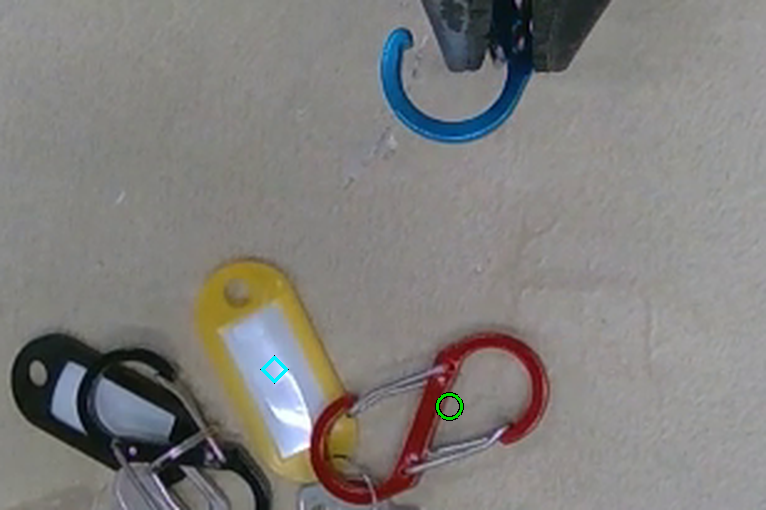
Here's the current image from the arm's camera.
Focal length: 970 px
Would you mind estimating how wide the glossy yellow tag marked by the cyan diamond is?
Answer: 2 centimetres
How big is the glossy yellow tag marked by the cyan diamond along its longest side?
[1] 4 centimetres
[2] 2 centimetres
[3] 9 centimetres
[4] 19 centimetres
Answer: [1]
